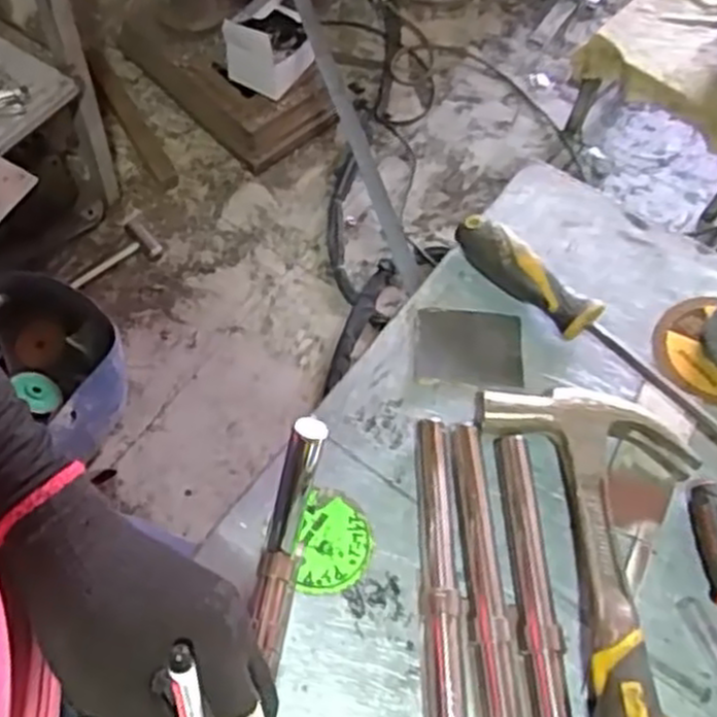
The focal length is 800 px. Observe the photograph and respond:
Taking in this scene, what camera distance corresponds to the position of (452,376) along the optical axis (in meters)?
0.56

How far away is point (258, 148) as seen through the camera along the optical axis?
1754 mm

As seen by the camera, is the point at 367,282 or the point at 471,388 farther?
the point at 367,282

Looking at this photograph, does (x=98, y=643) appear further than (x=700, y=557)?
No

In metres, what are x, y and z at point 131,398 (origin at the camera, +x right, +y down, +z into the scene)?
(-0.438, 0.076, 1.483)

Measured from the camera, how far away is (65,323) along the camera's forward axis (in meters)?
1.34

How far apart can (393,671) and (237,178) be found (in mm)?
1480

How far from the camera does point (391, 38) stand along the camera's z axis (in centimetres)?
201.0

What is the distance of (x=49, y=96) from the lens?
4.241ft

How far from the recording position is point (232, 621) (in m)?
0.36

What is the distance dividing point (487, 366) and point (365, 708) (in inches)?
9.36

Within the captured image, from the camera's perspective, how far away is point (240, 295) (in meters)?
1.62

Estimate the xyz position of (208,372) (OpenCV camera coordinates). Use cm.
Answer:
(-29.8, 2.7, 153.8)

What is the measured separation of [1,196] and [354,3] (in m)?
1.18

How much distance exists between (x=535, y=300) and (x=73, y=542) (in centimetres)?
36.0

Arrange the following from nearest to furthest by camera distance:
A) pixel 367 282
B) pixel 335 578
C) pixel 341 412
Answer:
pixel 335 578 → pixel 341 412 → pixel 367 282

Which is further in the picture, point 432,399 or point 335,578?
point 432,399

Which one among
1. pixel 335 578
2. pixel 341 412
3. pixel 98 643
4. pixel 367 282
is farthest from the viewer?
pixel 367 282

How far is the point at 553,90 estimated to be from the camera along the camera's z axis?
195.7 cm

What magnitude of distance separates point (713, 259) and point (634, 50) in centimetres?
120.5

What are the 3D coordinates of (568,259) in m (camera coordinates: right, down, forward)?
(0.146, -0.072, 0.619)

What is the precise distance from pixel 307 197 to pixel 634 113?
29.43 inches

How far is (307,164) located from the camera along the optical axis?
6.011 feet
